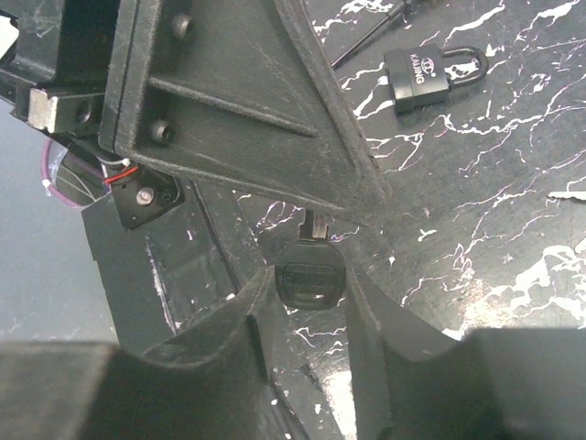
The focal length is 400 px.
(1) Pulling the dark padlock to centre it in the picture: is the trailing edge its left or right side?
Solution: right
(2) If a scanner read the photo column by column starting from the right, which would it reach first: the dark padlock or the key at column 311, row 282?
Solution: the dark padlock
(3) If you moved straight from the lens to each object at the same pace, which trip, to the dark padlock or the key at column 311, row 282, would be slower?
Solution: the dark padlock
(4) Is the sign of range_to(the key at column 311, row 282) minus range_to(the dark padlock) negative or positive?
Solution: negative
